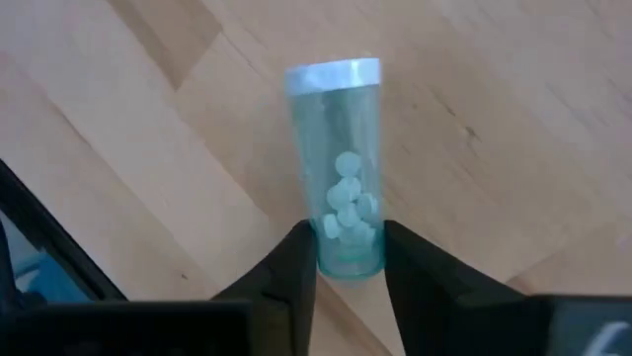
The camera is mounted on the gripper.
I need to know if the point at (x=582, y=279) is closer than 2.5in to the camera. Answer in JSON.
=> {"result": false}
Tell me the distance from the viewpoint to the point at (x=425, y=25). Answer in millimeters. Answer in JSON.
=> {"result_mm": 86}
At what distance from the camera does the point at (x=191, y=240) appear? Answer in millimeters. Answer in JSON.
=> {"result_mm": 126}
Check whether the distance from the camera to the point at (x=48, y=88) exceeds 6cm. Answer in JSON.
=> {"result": true}
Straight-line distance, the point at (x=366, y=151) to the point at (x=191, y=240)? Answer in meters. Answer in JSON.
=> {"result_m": 0.080}
